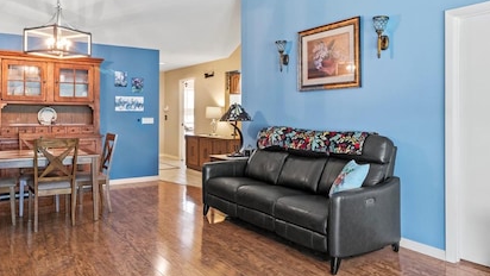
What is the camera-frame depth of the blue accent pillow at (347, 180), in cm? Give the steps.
Edges: (353, 160), (332, 195)
Real span parallel to the image plane ≈ 32.2 cm
Apparent span = sqrt((353 - 332)^2 + (195 - 160)^2) = 41 px
Focal length ≈ 390 px
Depth = focal length * real span / apparent span = 390 * 32.2 / 41 = 306.3 cm
